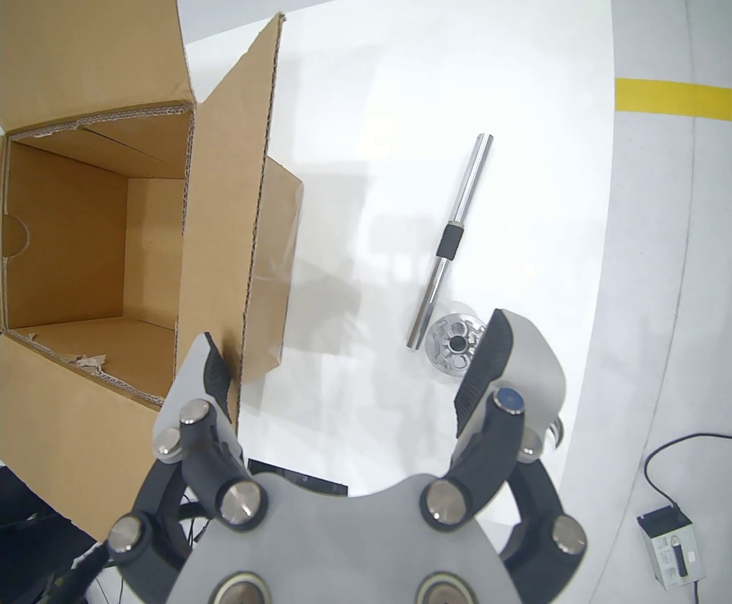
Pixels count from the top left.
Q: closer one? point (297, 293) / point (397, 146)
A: Point (397, 146).
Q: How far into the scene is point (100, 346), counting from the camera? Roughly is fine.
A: 30 centimetres.
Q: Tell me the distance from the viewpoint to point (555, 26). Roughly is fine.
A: 25 centimetres.
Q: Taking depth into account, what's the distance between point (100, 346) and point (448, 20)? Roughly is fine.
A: 53 centimetres.
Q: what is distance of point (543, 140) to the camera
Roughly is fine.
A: 26 centimetres.
